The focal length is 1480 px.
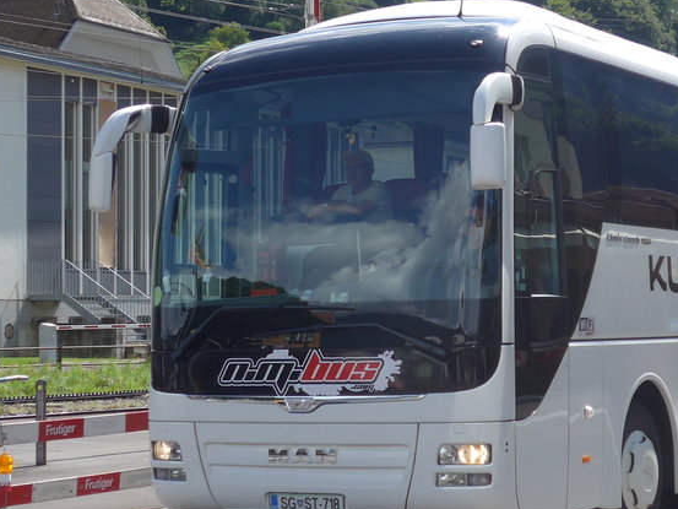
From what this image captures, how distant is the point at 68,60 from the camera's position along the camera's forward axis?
4666 cm

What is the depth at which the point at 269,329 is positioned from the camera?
356 inches

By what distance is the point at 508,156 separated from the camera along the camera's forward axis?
8873 mm

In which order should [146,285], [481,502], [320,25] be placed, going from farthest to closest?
1. [146,285]
2. [320,25]
3. [481,502]

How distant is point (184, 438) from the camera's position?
9.35 metres

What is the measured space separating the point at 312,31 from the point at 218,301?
2067 mm

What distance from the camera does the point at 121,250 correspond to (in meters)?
48.8

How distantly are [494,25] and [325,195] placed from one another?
59.7 inches

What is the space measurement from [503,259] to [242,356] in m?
1.71

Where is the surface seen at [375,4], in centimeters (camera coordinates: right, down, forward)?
(144, -974, 5781)

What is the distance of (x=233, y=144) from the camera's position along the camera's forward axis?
9469 mm

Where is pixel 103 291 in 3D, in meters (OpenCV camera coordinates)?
(-7.33, 1.15, 46.60)

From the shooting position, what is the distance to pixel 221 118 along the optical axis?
9581 mm

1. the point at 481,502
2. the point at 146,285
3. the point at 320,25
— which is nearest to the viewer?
the point at 481,502

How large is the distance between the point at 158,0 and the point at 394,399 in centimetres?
5907

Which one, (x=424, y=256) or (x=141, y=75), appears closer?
(x=424, y=256)

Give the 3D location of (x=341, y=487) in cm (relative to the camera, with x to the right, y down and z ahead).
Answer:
(2, 137, 876)

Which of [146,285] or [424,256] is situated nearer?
[424,256]

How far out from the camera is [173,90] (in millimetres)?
51810

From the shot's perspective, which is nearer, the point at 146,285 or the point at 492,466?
the point at 492,466

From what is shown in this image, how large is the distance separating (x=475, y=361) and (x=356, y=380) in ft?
2.36

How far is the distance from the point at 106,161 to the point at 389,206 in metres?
2.05

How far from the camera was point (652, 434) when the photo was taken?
10.7 metres
